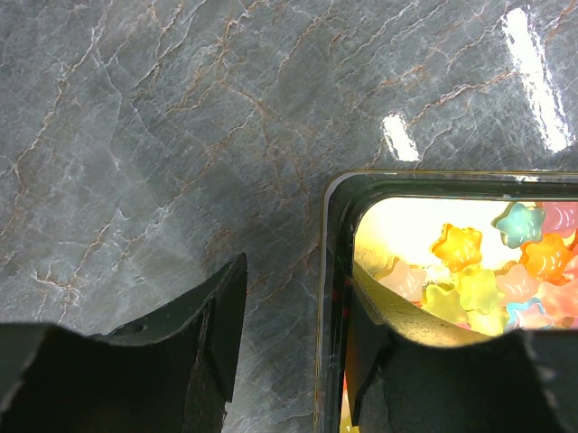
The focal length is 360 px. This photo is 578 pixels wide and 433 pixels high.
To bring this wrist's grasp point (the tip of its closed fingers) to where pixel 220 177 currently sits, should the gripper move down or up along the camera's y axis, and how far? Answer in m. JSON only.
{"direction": "up", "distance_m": 0.036}

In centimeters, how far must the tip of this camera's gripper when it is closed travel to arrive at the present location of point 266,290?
2.3

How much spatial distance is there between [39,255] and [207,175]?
82 mm

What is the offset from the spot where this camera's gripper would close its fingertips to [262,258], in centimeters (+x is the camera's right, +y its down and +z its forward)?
(-1.3, 0.0, 1.1)

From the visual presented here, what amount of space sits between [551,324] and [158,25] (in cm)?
20.5

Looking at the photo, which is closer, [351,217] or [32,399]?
[32,399]

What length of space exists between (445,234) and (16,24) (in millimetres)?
182

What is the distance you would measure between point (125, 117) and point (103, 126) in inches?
0.39

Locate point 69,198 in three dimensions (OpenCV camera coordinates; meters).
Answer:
(-0.095, -0.008, 0.148)

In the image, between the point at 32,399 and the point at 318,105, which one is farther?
the point at 318,105

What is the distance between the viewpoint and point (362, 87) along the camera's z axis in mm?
146

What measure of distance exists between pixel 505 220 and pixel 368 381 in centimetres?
9.1

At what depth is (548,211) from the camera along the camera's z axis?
13.8cm

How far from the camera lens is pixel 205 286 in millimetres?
106

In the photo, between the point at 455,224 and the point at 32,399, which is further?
the point at 455,224

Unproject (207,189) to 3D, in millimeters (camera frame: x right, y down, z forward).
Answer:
(-37, -12, 151)

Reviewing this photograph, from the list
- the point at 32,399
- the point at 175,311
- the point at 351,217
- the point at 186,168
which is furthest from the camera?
the point at 186,168

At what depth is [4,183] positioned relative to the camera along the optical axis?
145 millimetres

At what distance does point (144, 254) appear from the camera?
0.512 ft

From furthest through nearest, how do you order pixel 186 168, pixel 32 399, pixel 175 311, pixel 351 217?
1. pixel 186 168
2. pixel 351 217
3. pixel 175 311
4. pixel 32 399

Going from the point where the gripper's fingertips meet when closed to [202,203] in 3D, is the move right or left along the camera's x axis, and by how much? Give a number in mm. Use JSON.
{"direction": "left", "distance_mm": 38}

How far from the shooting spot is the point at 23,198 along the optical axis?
14.7cm

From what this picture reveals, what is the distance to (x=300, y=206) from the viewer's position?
155 millimetres

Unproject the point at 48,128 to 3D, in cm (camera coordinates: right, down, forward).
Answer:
(-9.9, -3.6, 14.1)

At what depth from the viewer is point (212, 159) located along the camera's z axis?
0.15 m

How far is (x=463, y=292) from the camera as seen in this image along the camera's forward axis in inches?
5.69

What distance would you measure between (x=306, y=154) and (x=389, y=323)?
8.9 centimetres
